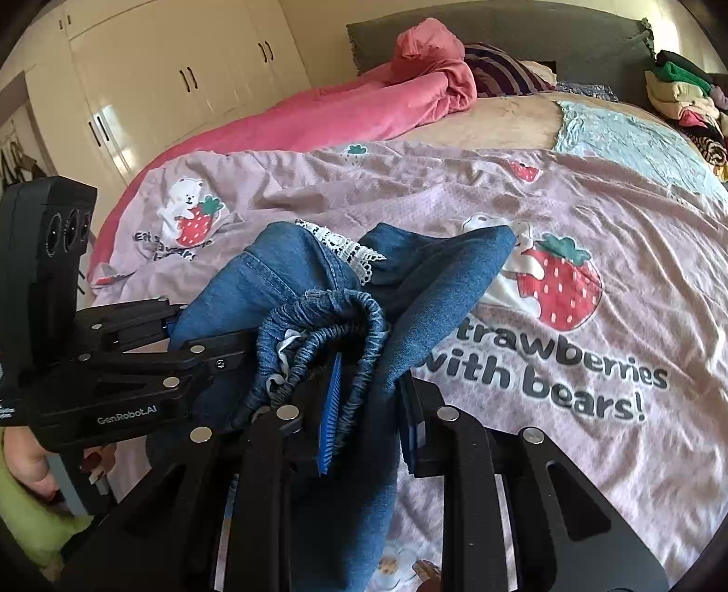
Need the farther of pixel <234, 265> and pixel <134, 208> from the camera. pixel <134, 208>
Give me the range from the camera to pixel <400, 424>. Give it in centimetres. 9.0 cm
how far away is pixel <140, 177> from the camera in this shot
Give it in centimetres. 54.9 cm
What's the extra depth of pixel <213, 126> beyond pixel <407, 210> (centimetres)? 139.8 cm
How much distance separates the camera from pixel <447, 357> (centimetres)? 18.3 cm
